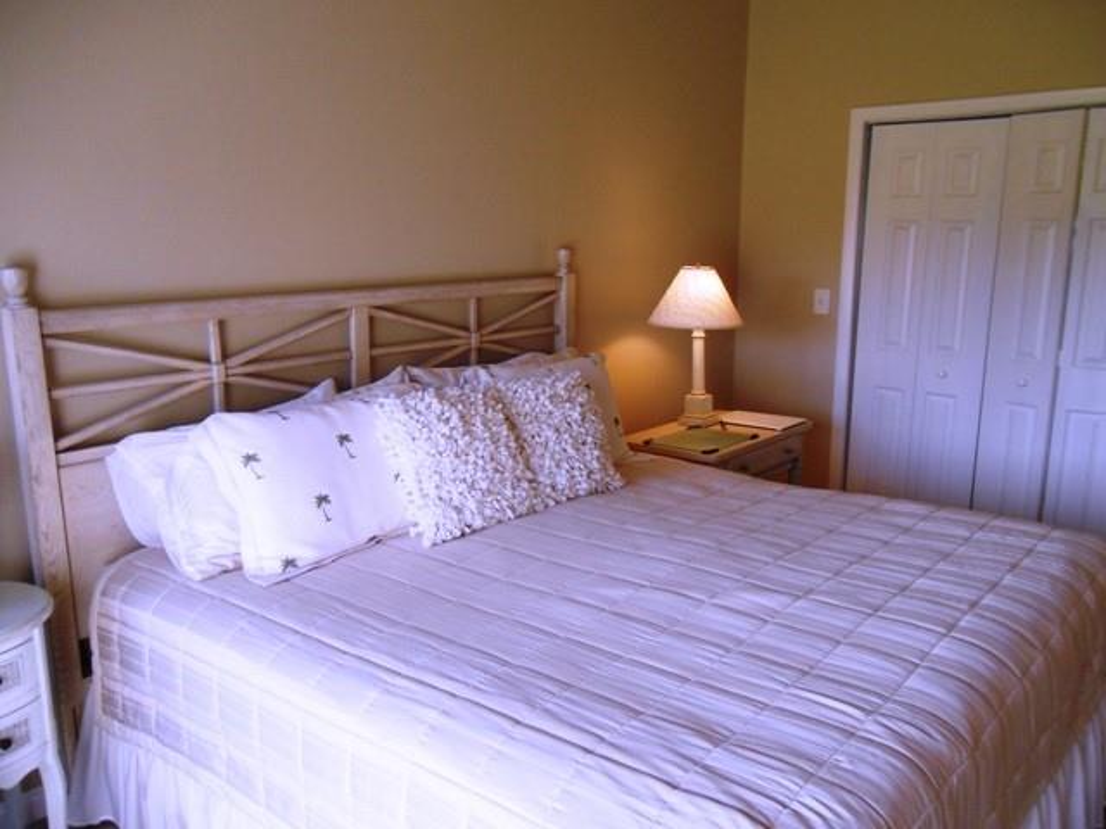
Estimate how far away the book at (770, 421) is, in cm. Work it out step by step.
Edges: (718, 415), (810, 425)
Real size: about 41.8 cm
Size in the image = sqrt((810 - 718)^2 + (425 - 415)^2) = 93 px
Focal length: about 900 px
Distance from the camera = focal length * real size / size in the image = 900 * 41.8 / 93 = 404.5 cm
